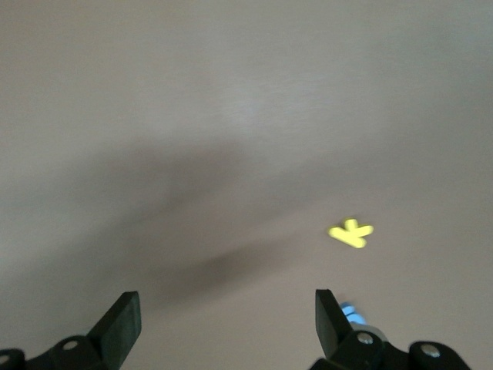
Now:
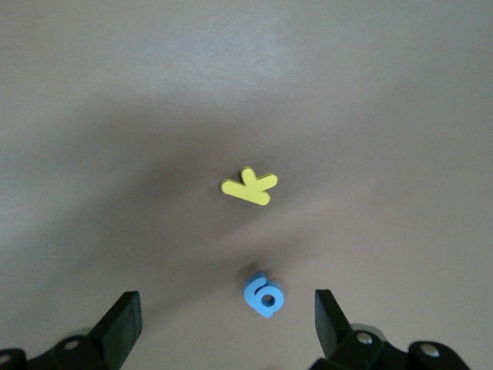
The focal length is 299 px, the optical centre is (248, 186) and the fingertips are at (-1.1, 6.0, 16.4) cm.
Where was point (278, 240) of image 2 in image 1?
[366, 276]
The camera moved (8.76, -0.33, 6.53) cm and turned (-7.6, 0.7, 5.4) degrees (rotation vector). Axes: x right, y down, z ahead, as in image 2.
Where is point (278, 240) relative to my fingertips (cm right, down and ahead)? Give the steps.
Match in image 1: (366, 276)
Lens distortion: small
With the camera's turn undone = (366, 276) rotated by (7.6, -0.7, -5.4) degrees = (364, 223)
Parallax in x = 364 - 278 = 86 px
Pixels from centre = 364 - 248 = 116 px
Depth = (focal length · move right - pixels from centre · move ahead) / parallax = (299 · 8.76 - 116 · 6.53) / 86 = (2619.24 - 757.48) / 86 = 1861.76 / 86 = 21.6 cm
Right of the camera = (x - centre x) · depth / focal length = (278 - 248) · 21.6 / 299 = 2.2 cm
Down from the camera = (y - centre y) · depth / focal length = (240 - 186) · 21.6 / 299 = 3.9 cm
From the fingertips = (right, down, depth) - fingertips = (2.2, 3.9, 21.6) - (-1.1, 6.0, 16.4) = (3.3, -2.1, 5.2) cm
Would closing now pinch that exact spot? no
